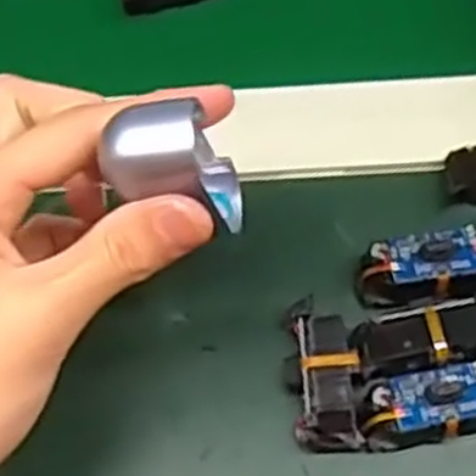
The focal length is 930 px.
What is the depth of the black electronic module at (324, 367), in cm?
32.9
